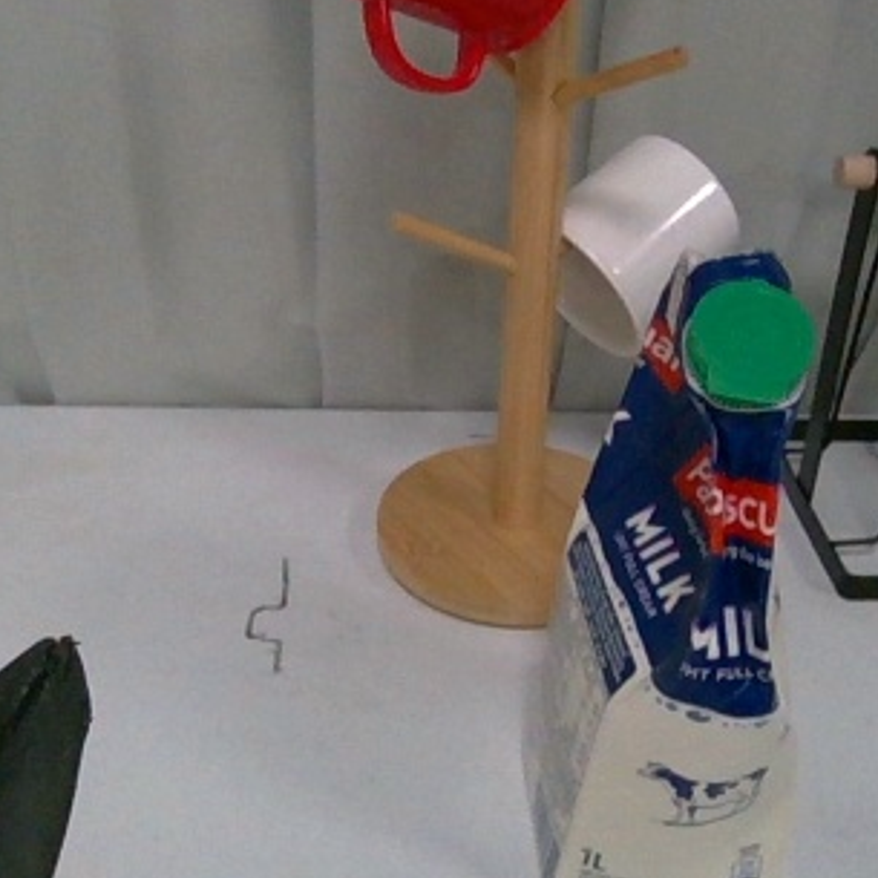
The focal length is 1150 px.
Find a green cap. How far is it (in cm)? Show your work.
Location: (747, 332)
Edges: (686, 342), (813, 342)
Span in the image = 813 − 686 = 127 px
Actual span ≈ 3.0 cm
Distance from the camera = focal length × actual span / span in the image = 1150 × 3.0 / 127 = 27.2 cm
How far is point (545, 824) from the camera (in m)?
0.392
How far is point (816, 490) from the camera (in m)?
0.572
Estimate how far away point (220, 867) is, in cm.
38.4
